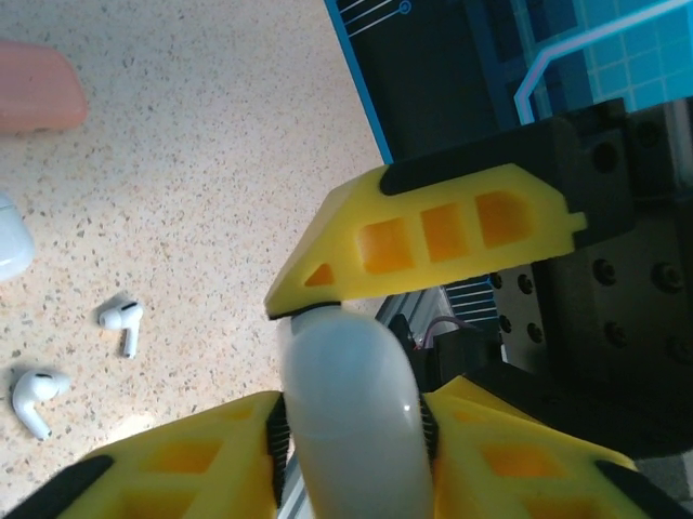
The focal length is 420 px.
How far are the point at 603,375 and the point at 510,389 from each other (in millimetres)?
26

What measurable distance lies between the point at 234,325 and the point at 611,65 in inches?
22.91

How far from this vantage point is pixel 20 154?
0.719 ft

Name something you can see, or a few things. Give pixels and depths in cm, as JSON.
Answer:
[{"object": "white charging case", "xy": [349, 357], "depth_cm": 6.8}, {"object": "salmon-pink rounded case", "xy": [38, 87], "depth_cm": 21.4}]

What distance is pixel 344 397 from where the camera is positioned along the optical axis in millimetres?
65

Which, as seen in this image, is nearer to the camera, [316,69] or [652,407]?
[652,407]

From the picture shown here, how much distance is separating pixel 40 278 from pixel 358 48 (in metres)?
0.588

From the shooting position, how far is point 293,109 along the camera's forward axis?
0.460 m

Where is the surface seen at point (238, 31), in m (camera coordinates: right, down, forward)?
(-0.104, -0.220, 0.404)

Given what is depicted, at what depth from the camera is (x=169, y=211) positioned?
293 millimetres

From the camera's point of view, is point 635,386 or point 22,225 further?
point 22,225

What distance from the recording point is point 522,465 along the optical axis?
70 millimetres

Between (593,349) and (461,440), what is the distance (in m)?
0.066

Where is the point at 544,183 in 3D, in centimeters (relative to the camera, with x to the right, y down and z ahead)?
(3.7, -1.4, 7.8)

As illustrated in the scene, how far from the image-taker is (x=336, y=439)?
64 millimetres

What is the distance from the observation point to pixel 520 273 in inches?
5.15

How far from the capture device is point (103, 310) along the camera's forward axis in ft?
0.789

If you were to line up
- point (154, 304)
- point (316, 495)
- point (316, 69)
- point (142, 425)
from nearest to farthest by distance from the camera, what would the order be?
point (316, 495) < point (142, 425) < point (154, 304) < point (316, 69)
